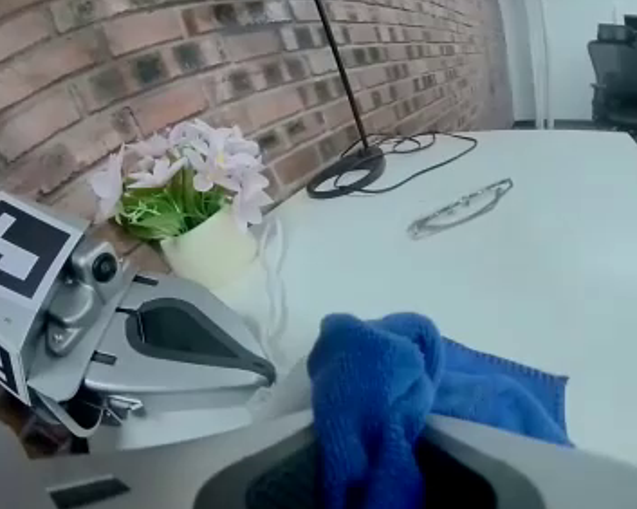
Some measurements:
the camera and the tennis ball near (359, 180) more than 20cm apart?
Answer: Tennis ball not visible
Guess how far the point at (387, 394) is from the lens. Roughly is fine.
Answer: Around 7cm
